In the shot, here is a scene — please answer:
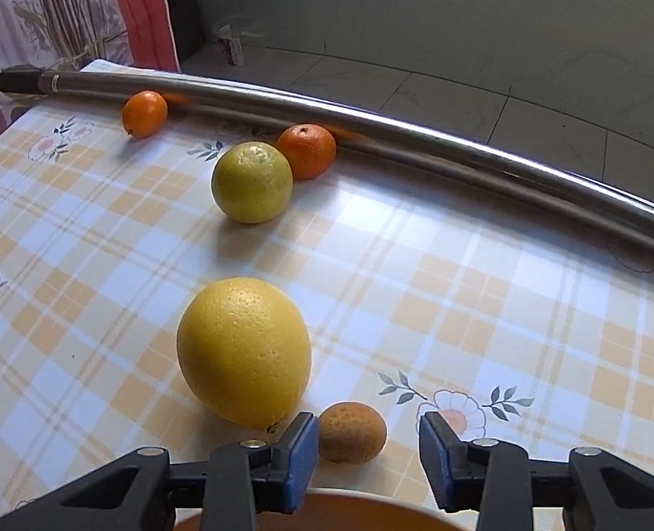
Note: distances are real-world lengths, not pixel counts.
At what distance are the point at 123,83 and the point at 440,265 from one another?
0.33m

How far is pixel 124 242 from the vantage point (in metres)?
0.28

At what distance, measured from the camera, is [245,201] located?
0.26 m

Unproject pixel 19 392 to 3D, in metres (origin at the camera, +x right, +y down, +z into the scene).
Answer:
(-0.178, 0.067, 0.218)

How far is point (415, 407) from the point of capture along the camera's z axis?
7.81 inches

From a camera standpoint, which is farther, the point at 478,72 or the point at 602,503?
the point at 478,72

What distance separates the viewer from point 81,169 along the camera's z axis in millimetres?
338

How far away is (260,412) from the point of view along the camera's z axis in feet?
0.57

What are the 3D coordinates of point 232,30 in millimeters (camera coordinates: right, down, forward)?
(-331, -801, 1427)

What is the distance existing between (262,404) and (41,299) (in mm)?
182

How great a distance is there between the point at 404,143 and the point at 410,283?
0.10 metres

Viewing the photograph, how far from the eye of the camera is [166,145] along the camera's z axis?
342 mm

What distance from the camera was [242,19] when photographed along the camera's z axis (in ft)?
4.74

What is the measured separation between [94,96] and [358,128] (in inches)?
11.18

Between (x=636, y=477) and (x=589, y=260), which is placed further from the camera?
(x=589, y=260)

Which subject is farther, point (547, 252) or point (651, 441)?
point (547, 252)

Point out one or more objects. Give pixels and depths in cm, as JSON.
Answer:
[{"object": "metal pole", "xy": [494, 158], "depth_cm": 26.6}, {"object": "big yellow citrus", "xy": [243, 352], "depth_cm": 16.8}]

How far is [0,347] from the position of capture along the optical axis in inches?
9.38
